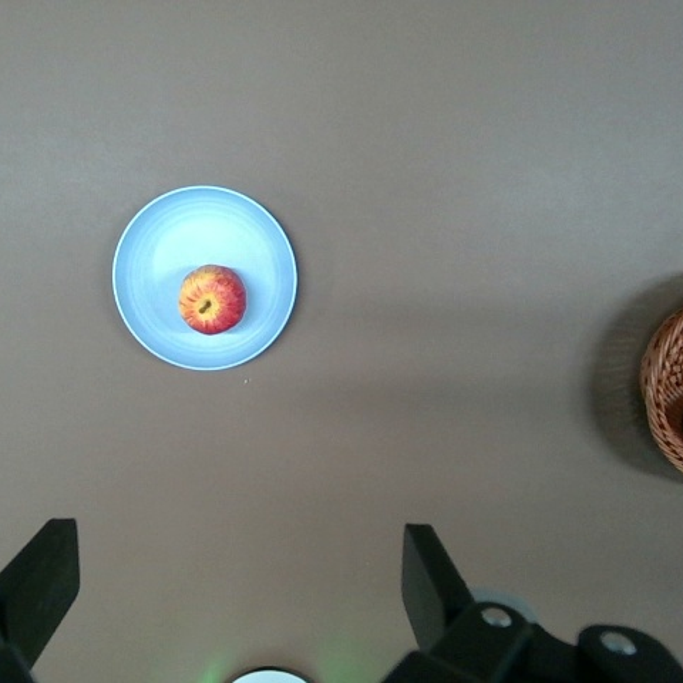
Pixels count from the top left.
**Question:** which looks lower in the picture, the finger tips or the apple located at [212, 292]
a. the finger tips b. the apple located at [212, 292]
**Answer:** a. the finger tips

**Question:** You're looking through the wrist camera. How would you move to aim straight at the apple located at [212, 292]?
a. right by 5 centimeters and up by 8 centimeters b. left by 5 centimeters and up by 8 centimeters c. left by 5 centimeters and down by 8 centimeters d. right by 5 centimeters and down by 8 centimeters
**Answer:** b. left by 5 centimeters and up by 8 centimeters

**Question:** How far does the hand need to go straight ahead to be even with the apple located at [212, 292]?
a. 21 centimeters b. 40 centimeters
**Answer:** b. 40 centimeters

